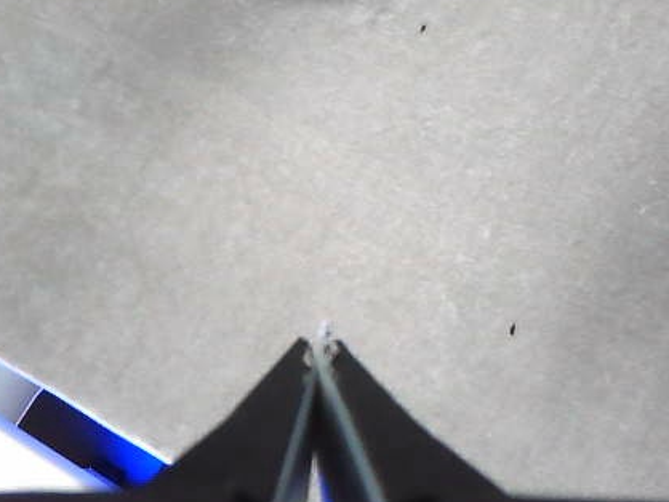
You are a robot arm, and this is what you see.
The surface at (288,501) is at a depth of 9 cm.
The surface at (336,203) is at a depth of 37 cm.
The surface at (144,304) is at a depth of 36 cm.
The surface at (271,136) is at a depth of 38 cm.
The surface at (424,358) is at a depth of 35 cm.
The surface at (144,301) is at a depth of 36 cm.
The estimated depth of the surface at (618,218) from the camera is 36 cm.
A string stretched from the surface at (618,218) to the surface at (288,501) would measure 30 cm.
